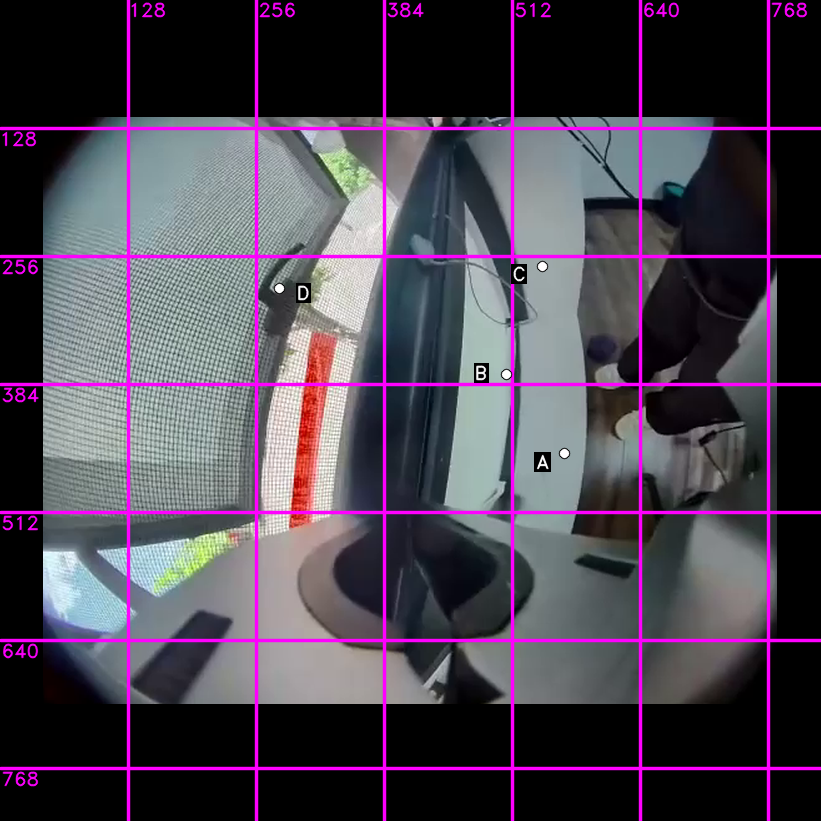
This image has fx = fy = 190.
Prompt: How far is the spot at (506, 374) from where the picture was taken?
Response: 83.4 centimeters

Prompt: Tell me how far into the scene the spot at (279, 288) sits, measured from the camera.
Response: 28.0 centimeters

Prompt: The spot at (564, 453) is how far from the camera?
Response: 66.7 centimeters

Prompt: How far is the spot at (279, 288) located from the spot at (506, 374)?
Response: 90.4 centimeters

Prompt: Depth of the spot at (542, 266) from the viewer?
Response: 51.0 centimeters

